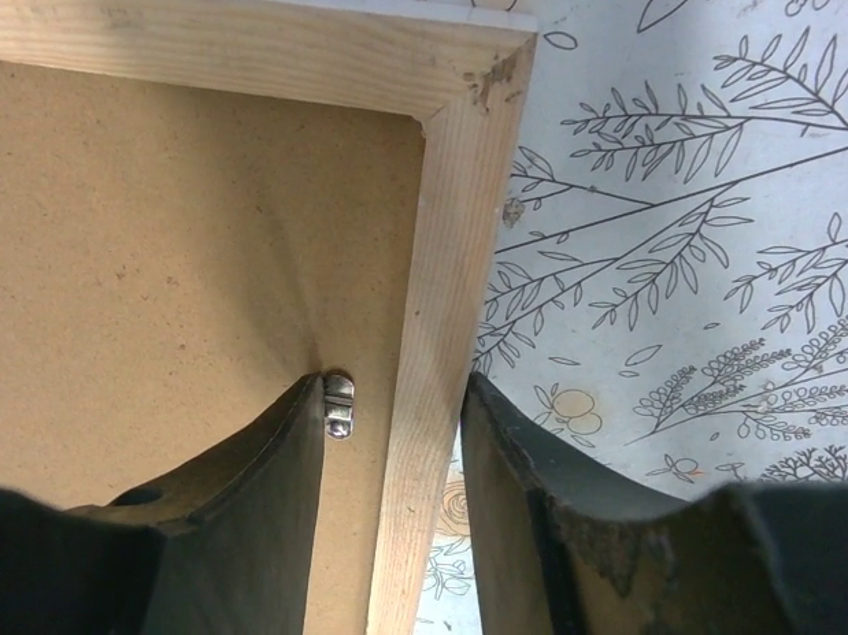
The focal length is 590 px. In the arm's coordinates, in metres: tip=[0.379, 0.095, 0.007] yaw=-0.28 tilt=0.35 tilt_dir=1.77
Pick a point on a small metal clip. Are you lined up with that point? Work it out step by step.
Small metal clip: at (339, 385)
Going straight down, the gripper lands at: (393, 379)
Offset right in the image: about -0.015 m
Offset up in the image: about -0.003 m
Image right, in the arm's axes = (cos(yaw), sin(yaw)) = (cos(-0.28), sin(-0.28)) = (0.961, -0.276)
Image up, in the arm's axes = (-sin(yaw), cos(yaw)) = (0.276, 0.961)
Move = offset right * image right + offset up * image up = -0.015 * (0.961, -0.276) + (-0.003) * (0.276, 0.961) = (-0.015, 0.001) m
Target = tip + move = (0.379, 0.095) + (-0.015, 0.001) = (0.364, 0.096) m
Length of the move = sqrt((-0.015)^2 + 0.001^2) = 0.015 m
Lined up (within 0.02 m)? 0.015 < 0.02, so yes
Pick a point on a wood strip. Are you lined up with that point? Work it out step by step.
Wood strip: at (289, 43)
Going straight down, the gripper lands at: (393, 379)
Offset right in the image: about -0.018 m
Offset up in the image: about 0.080 m
Image right, in the arm's axes = (cos(yaw), sin(yaw)) = (cos(-0.28), sin(-0.28)) = (0.961, -0.276)
Image up, in the arm's axes = (-sin(yaw), cos(yaw)) = (0.276, 0.961)
Move = offset right * image right + offset up * image up = -0.018 * (0.961, -0.276) + 0.080 * (0.276, 0.961) = (0.005, 0.082) m
Target = tip + move = (0.379, 0.095) + (0.005, 0.082) = (0.384, 0.177) m
Length of the move = sqrt(0.005^2 + 0.082^2) = 0.082 m
Lined up (within 0.02 m)? 0.082 >= 0.02, so no
